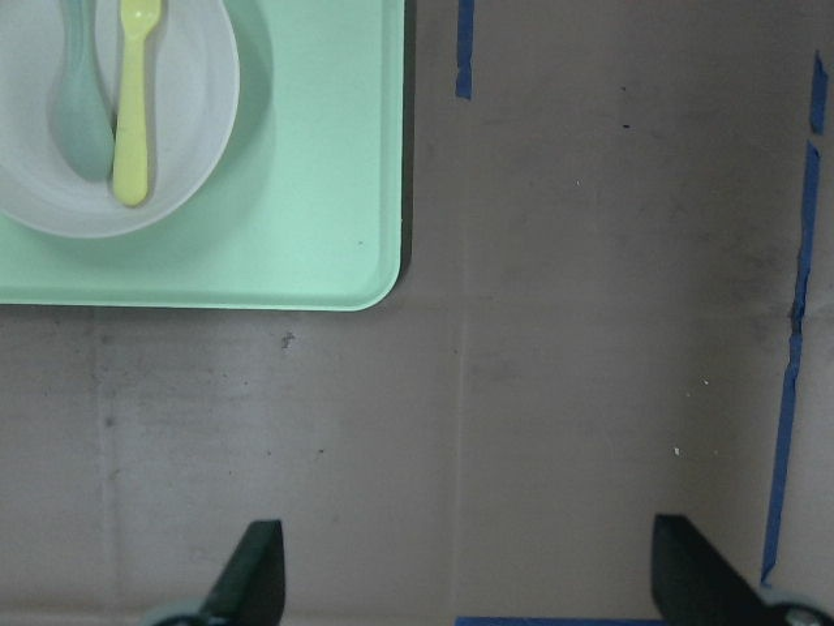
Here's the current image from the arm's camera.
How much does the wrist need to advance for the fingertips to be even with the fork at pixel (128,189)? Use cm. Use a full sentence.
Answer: Projected onto the approach axis, the distance from the fingertips to the fork at pixel (128,189) comes to 24.1 cm.
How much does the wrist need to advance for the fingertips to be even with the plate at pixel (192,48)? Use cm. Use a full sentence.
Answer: Projected onto the approach axis, the distance from the fingertips to the plate at pixel (192,48) comes to 24.6 cm.
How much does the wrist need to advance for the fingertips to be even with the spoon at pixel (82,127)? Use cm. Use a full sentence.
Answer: Projected onto the approach axis, the distance from the fingertips to the spoon at pixel (82,127) comes to 24.5 cm.
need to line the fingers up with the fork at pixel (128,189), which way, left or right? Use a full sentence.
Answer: To line up with the fork at pixel (128,189), the gripper must shift left.
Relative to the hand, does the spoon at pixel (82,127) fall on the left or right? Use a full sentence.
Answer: Relative to the gripper, the spoon at pixel (82,127) is on the left.
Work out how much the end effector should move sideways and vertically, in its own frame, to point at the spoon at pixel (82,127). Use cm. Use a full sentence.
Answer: To line the gripper up with the spoon at pixel (82,127) in its own frame, it should move 23.3 cm to the left and 15.5 cm up.
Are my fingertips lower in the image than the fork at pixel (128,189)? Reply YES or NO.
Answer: YES.
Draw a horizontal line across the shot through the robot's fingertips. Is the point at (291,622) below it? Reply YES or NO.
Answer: YES.
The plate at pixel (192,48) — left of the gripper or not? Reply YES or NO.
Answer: YES.
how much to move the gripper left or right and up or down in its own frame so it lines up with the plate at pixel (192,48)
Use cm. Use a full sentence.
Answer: Aligning the claw with the plate at pixel (192,48) in the gripper's frame takes 16.0 cm to the left and 20.3 cm up.
